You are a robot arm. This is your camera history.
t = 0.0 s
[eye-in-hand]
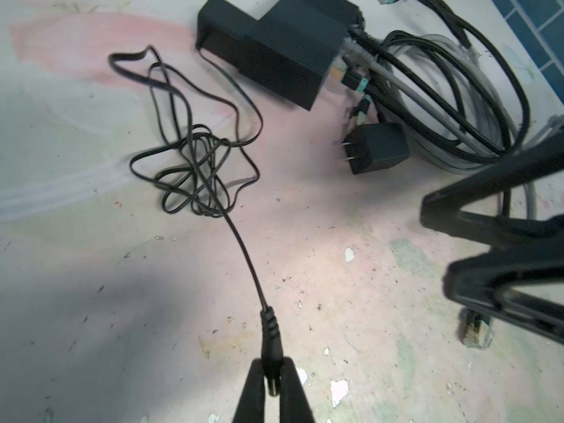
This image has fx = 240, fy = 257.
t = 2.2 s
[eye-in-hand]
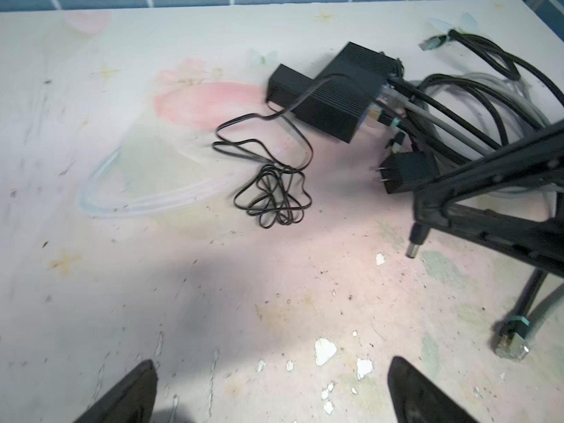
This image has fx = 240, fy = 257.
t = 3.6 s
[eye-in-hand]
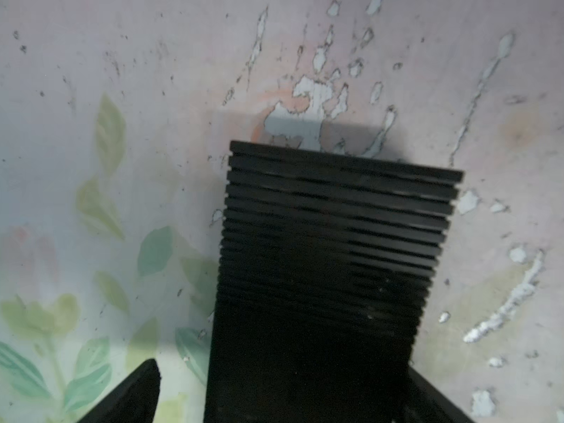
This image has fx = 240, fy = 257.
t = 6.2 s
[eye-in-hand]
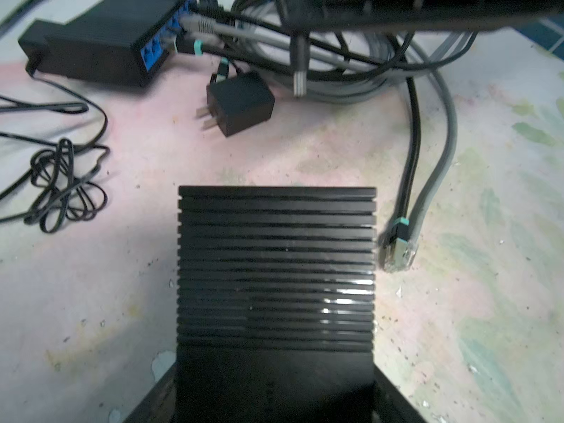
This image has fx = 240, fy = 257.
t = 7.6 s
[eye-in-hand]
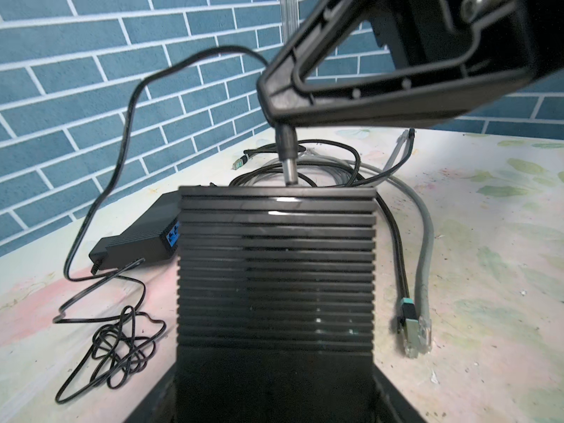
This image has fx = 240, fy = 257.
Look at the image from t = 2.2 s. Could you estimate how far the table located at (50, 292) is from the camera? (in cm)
approx. 18.0cm
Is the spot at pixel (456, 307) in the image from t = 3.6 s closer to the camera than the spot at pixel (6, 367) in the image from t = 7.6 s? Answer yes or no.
yes
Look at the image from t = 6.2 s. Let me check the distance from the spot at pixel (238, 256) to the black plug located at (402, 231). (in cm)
approx. 15.6cm
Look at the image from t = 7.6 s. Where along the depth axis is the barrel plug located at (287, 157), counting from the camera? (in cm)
approx. 9.6cm
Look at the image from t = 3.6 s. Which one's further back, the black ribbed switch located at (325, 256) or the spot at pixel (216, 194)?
the spot at pixel (216, 194)
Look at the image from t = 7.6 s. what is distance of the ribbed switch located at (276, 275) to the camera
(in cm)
approx. 7.5cm
